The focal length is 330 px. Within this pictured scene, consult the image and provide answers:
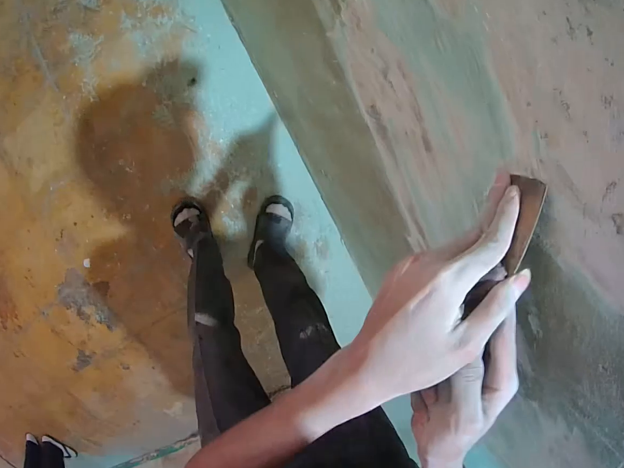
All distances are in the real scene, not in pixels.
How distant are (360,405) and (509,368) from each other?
109mm

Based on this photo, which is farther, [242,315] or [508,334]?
[242,315]

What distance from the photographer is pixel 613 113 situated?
0.097m

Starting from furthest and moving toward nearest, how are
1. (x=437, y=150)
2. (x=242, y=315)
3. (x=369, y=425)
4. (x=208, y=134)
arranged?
(x=242, y=315)
(x=208, y=134)
(x=369, y=425)
(x=437, y=150)

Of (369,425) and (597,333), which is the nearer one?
(597,333)

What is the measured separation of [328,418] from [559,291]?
7.99 inches

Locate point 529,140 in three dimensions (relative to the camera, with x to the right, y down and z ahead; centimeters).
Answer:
(13.4, -5.8, 16.6)

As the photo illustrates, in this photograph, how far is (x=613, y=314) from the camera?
15.1cm

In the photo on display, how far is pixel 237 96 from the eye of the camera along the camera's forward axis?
0.894 m

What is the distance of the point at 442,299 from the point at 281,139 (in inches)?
35.43

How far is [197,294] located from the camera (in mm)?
697

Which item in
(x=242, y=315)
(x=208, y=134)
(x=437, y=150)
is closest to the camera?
(x=437, y=150)

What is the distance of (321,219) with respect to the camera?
1.151 m

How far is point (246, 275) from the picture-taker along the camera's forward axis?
3.865ft

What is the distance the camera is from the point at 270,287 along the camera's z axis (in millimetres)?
938

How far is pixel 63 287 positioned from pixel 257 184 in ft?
2.679

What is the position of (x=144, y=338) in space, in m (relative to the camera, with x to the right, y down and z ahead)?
(-0.653, 0.404, 1.118)

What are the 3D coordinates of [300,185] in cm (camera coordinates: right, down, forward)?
(-3.9, -16.0, 108.5)

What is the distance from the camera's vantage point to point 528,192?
179 mm

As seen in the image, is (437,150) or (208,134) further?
(208,134)

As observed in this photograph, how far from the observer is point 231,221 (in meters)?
1.069

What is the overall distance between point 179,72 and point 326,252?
0.798 m

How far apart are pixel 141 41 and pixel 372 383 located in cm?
102.2
